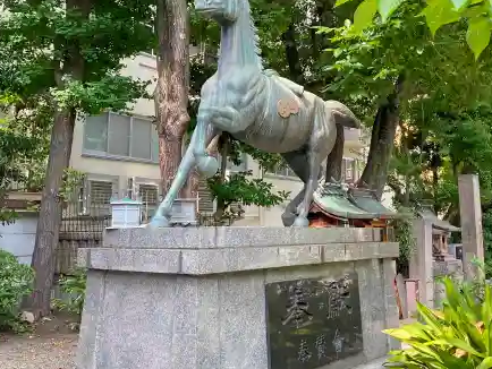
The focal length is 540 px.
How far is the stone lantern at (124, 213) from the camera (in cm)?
519.9
